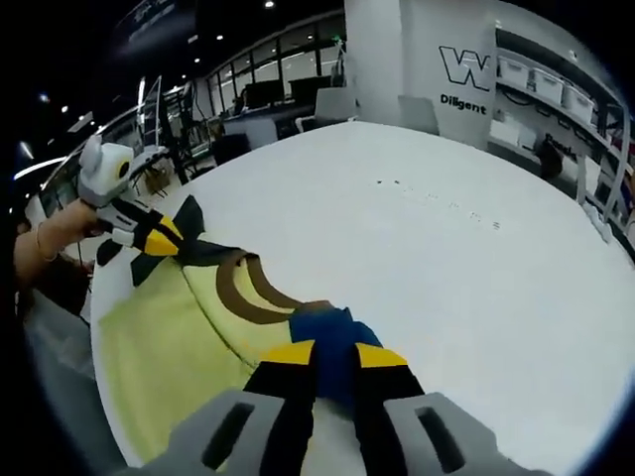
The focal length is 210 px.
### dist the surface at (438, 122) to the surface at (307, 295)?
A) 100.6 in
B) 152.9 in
A

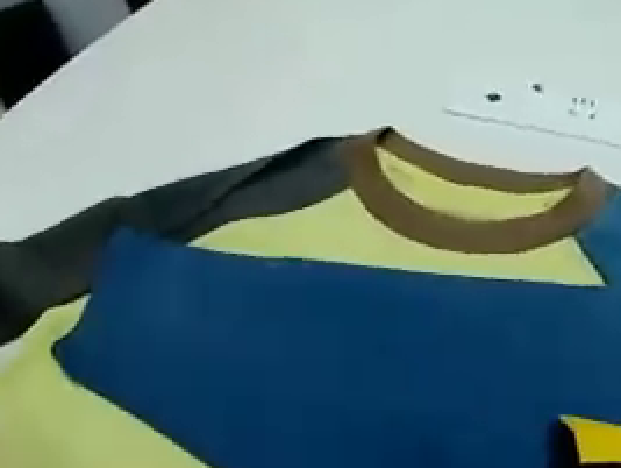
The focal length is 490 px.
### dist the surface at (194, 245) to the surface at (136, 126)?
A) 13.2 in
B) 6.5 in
B

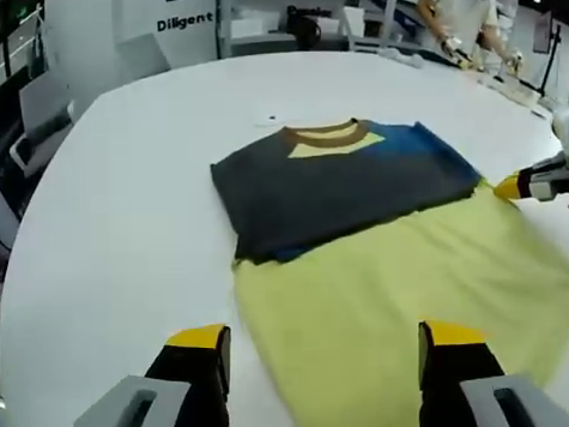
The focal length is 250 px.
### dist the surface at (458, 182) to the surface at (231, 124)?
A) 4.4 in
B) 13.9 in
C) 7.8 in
B

